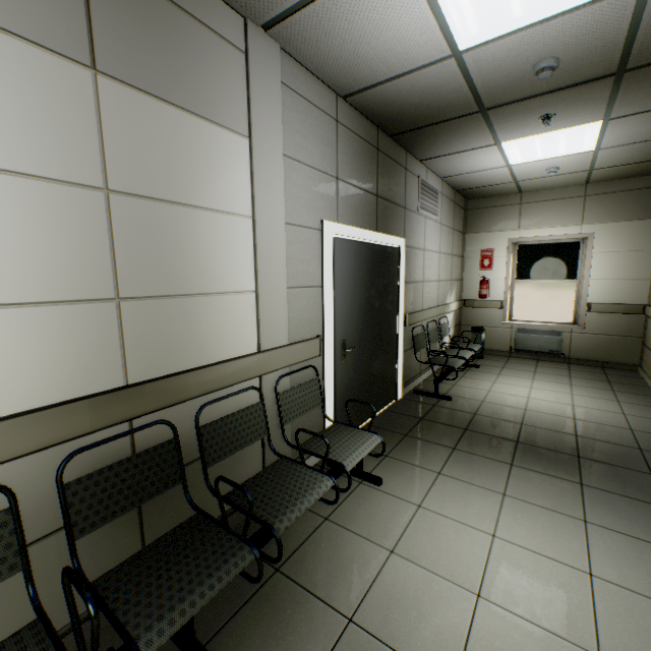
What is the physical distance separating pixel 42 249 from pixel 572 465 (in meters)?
4.06

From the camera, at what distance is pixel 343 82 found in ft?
8.83

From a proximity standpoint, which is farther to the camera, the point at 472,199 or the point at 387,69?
the point at 472,199

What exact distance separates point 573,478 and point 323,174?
334 centimetres

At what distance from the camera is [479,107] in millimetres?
3133

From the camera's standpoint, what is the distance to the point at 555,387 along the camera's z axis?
4.99 metres

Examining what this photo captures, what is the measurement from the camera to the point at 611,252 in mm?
5738

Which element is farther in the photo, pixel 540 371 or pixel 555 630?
pixel 540 371

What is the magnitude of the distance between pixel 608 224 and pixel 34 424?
7.87 m

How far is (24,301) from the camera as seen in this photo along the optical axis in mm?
1295

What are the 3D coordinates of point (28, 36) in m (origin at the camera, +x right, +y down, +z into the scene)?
(-1.14, -1.11, 1.25)

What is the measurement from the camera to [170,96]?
5.58ft

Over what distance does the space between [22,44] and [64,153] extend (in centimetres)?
37

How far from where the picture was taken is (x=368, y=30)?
6.95 feet

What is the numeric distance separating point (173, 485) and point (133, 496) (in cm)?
20

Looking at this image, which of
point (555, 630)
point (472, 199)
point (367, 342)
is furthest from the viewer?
point (472, 199)

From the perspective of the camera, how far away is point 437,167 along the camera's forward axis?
4805mm

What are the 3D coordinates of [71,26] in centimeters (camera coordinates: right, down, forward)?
(-105, -124, 135)

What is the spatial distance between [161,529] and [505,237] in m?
7.28

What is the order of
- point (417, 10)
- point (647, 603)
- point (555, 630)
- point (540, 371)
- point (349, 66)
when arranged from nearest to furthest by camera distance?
point (555, 630), point (647, 603), point (417, 10), point (349, 66), point (540, 371)

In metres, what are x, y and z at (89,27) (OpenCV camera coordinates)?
(-1.02, -1.28, 1.40)

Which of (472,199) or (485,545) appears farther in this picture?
(472,199)

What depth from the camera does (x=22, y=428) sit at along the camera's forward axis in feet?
4.20
